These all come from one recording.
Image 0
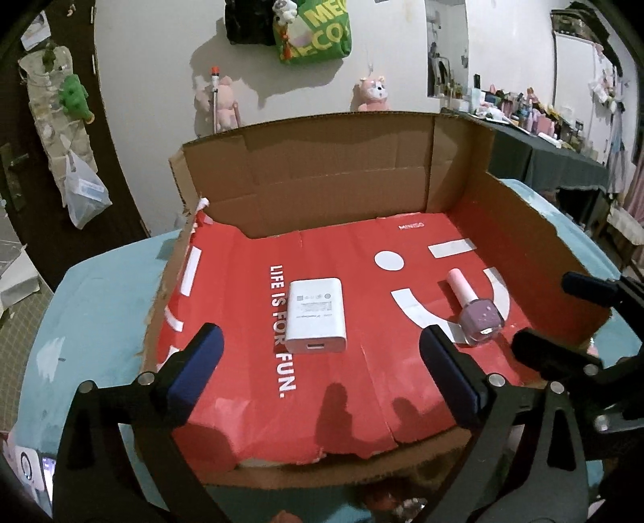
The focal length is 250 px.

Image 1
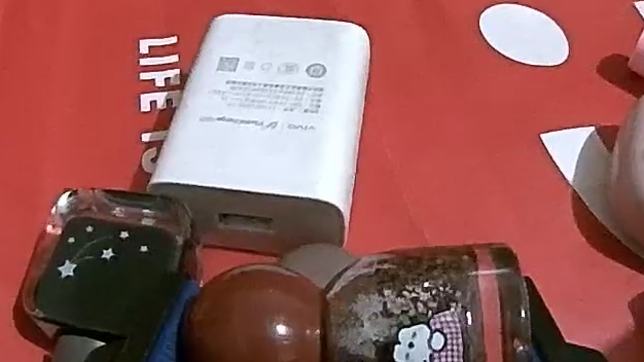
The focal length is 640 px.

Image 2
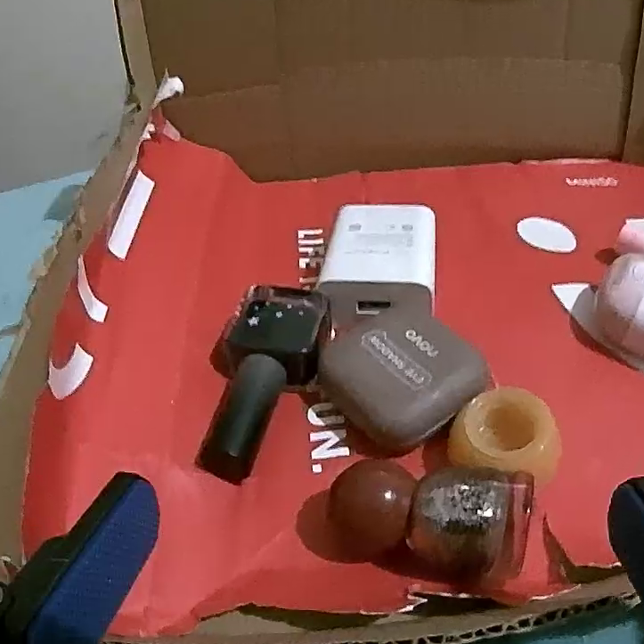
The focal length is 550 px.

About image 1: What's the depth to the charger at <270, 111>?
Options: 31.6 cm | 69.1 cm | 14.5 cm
14.5 cm
